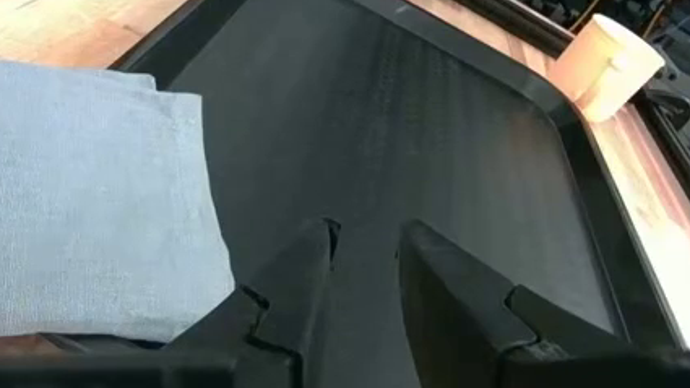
The fingertips would draw level with the large black rectangular tray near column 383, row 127 after a forward move of 25.7cm.
The fingertips would draw level with the grey cloth napkin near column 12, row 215 after a forward move of 6.9cm.
The lateral move that lines the hand up with the grey cloth napkin is 12.0cm left.
